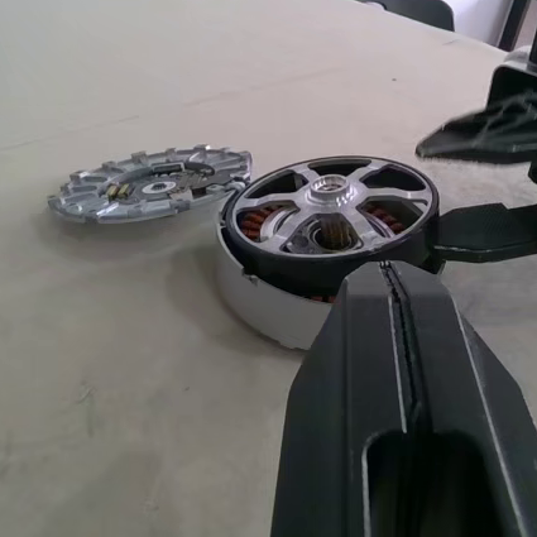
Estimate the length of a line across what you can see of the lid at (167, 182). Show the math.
Real size: about 8.4 cm
Opposite edges: (49, 200), (251, 171)
Size in pixels = sqrt((251 - 49)^2 + (200 - 171)^2) = 204 px
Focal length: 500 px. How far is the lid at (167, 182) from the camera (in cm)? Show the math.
Depth = focal length * real size / size in pixels = 500 * 8.4 / 204 = 20.6 cm
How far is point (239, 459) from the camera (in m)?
0.137
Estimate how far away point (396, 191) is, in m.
0.190
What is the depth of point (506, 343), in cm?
18.8
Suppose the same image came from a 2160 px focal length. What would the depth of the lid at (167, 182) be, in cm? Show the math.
Depth = focal length * real size / size in pixels = 2160 * 8.4 / 204 = 88.9 cm
